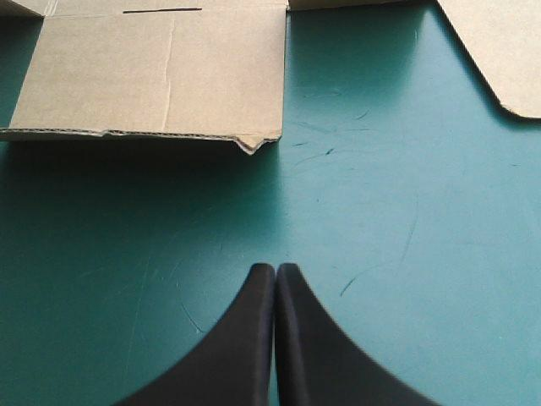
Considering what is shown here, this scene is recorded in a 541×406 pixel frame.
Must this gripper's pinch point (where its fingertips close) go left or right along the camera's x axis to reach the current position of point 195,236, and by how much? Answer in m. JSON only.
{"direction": "left", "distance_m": 0.043}

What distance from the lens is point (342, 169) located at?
0.24 m

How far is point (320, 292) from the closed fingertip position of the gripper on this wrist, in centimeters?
10.1

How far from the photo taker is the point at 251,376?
2.61 inches

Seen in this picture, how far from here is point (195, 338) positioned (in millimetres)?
213

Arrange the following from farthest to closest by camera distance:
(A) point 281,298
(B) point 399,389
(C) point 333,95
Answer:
(C) point 333,95
(A) point 281,298
(B) point 399,389

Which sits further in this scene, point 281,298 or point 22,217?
point 22,217

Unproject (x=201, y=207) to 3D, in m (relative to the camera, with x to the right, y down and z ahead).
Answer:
(-0.039, 0.014, 0.242)

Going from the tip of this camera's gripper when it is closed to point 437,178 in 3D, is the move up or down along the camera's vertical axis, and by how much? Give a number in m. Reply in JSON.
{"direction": "up", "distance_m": 0.035}

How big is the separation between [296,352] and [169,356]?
0.16 m

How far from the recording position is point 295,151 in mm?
252

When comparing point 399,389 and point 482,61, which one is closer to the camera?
point 399,389

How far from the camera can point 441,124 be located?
252 millimetres

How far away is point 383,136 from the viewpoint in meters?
0.25

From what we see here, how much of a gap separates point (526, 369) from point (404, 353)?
55mm

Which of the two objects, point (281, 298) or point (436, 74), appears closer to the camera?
point (281, 298)

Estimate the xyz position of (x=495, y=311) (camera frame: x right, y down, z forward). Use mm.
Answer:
(111, 63, 207)

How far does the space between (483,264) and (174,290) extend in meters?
0.16

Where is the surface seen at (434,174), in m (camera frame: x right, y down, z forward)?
(0.094, -0.005, 0.239)

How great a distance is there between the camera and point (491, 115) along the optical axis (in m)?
0.25

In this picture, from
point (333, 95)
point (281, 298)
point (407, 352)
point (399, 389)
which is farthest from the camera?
point (333, 95)

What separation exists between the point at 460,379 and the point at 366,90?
168 mm

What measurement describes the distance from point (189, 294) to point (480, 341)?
146 mm

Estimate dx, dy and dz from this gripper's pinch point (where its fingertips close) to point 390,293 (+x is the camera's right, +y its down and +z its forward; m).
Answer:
(0.061, 0.024, 0.092)

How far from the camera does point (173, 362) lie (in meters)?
0.21

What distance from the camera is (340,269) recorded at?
22.1 centimetres

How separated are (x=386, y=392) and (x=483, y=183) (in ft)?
0.66
